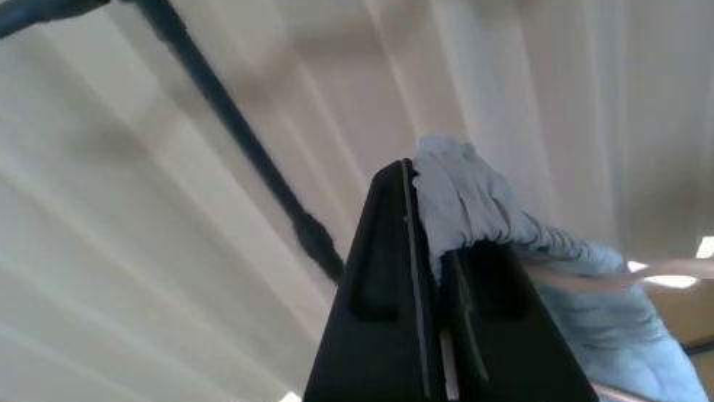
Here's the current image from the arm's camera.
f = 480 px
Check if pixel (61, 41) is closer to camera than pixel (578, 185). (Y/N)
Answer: Y
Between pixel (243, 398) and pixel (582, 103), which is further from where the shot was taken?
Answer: Pixel (243, 398) is further.
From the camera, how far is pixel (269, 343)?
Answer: That's 1.012 m.
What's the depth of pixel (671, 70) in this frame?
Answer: 0.620 m from the camera.
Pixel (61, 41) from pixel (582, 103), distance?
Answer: Best guess: 0.656 m.
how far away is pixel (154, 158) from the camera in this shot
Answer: 0.656 m, roughly.
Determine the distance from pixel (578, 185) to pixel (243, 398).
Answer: roughly 0.915 m
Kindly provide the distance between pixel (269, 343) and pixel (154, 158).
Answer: About 0.513 m, straight-line.
